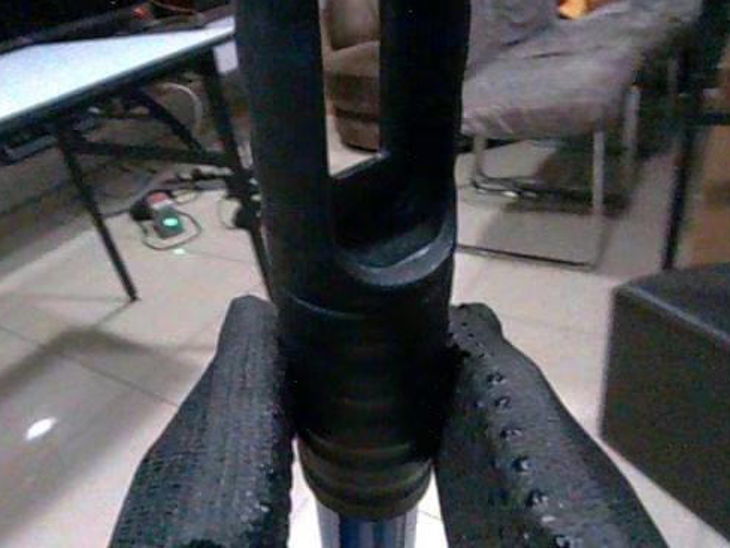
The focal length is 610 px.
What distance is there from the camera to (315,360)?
0.076 m

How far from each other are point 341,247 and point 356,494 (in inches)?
1.81

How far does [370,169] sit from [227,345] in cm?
3.1

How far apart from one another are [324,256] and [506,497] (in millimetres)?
31

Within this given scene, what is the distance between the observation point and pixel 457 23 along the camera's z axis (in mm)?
66

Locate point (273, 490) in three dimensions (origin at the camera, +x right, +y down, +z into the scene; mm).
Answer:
(-9, 22, 61)

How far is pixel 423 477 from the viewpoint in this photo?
0.317 feet

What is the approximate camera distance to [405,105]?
69 millimetres

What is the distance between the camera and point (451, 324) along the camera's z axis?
8.9 centimetres

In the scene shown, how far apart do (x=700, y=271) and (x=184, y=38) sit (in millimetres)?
898

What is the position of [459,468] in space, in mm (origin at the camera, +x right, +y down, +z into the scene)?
(12, 25, 78)

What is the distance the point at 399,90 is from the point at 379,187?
0.037 feet

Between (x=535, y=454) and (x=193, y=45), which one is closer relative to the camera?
(x=535, y=454)

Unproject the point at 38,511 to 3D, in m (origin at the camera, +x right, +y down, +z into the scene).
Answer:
(-0.574, 0.418, 1.020)

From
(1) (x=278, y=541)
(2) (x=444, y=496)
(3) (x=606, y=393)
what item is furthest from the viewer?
(3) (x=606, y=393)

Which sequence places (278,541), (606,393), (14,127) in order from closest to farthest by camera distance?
(278,541)
(14,127)
(606,393)

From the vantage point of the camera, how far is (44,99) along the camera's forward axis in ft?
2.551

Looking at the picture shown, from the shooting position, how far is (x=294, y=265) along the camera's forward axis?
0.223 ft

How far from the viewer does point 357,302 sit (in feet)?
0.225

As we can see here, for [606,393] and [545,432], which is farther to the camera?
[606,393]

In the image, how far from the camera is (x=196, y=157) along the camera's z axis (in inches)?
45.39

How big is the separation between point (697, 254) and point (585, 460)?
123.0cm

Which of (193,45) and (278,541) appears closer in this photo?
(278,541)
